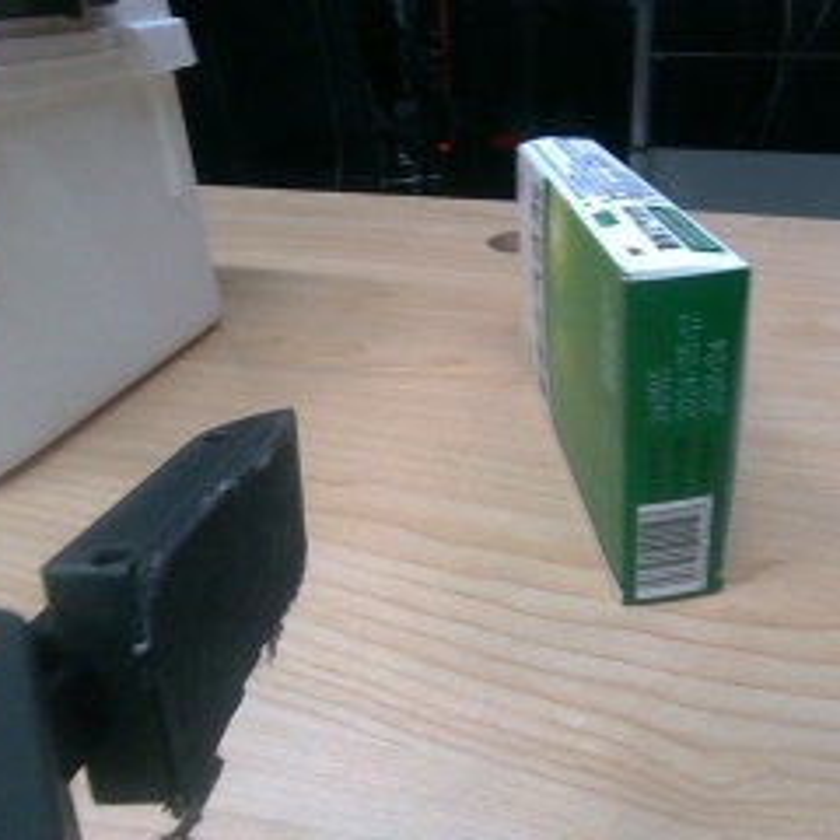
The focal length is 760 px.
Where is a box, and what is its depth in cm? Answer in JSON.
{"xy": [635, 281], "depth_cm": 15.5}
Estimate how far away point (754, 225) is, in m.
0.48
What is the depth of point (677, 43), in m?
1.64
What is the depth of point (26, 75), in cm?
24.1
